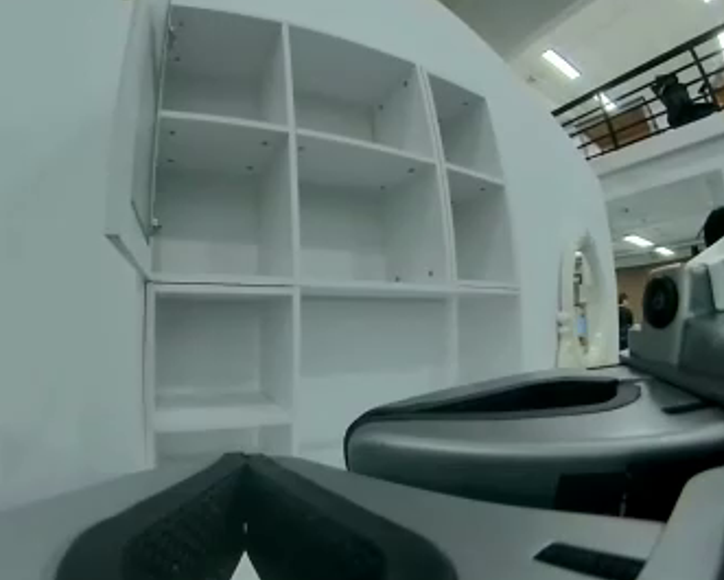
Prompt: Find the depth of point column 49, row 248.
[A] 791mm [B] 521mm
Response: [B] 521mm

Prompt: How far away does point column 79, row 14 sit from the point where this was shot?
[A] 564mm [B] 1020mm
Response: [A] 564mm

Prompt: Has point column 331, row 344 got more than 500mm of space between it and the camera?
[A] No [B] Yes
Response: [B] Yes

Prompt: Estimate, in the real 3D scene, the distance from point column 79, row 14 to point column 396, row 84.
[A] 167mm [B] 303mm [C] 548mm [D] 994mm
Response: [D] 994mm

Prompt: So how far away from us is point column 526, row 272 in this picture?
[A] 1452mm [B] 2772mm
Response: [A] 1452mm

